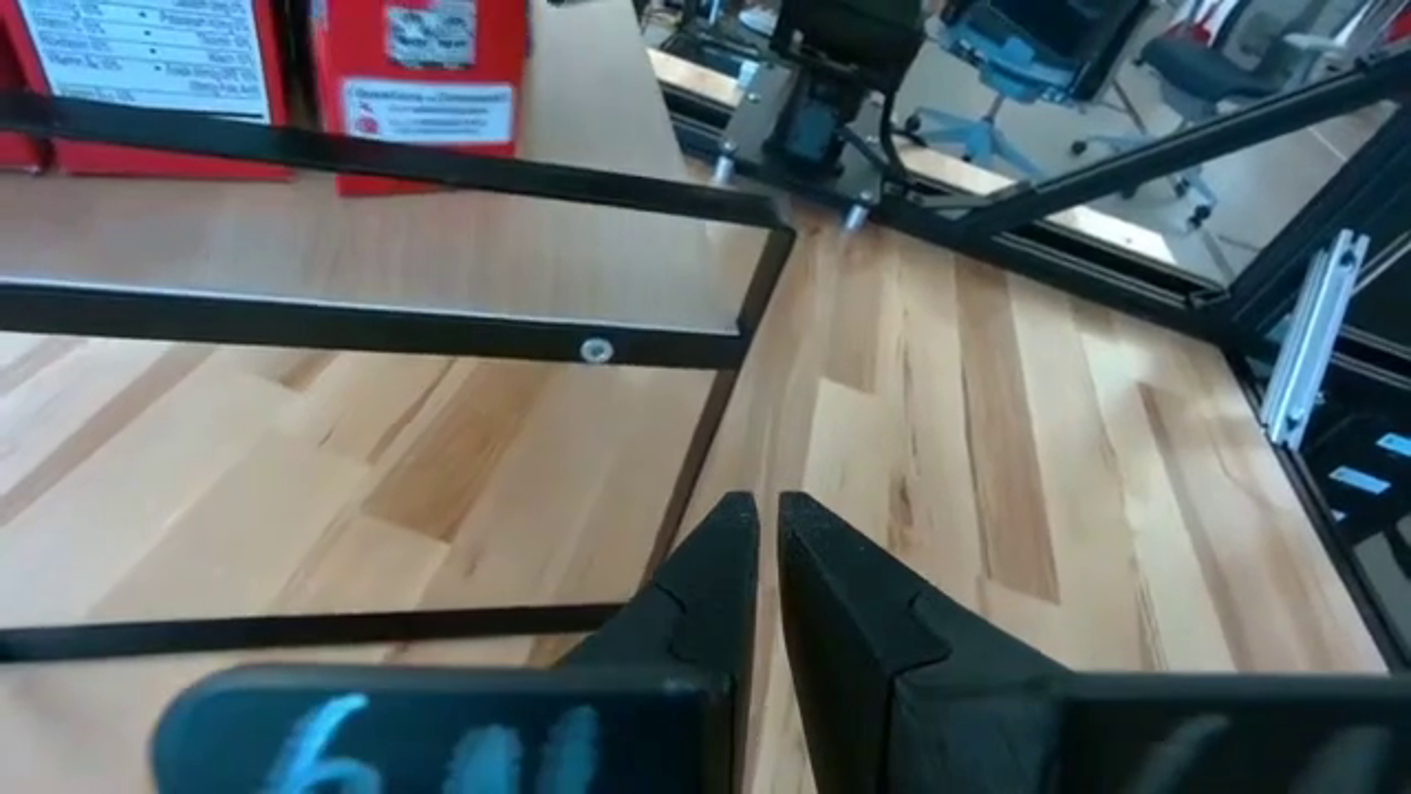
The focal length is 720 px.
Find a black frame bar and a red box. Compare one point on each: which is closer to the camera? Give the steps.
Black frame bar: at (51, 307), depth ~ 13.2 cm
Red box: at (419, 58), depth ~ 15.7 cm
Compare the depths: 13.2 < 15.7
Closer to the camera: black frame bar
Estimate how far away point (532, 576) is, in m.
0.276
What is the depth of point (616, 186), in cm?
13.9
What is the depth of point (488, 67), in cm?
16.4
